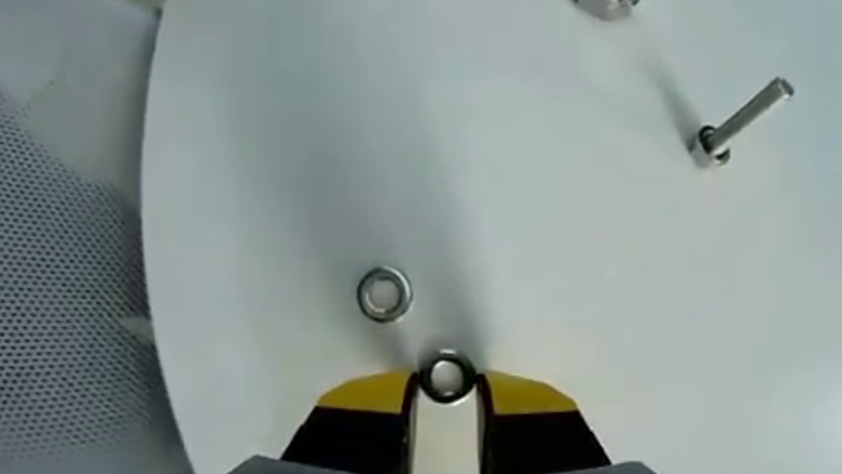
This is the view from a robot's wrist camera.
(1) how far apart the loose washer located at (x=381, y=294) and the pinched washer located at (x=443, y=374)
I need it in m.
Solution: 0.035 metres
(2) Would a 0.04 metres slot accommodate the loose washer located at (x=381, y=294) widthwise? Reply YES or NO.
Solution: YES
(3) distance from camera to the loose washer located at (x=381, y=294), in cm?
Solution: 13.1 centimetres
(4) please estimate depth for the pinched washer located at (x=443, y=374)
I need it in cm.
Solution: 12.1 centimetres
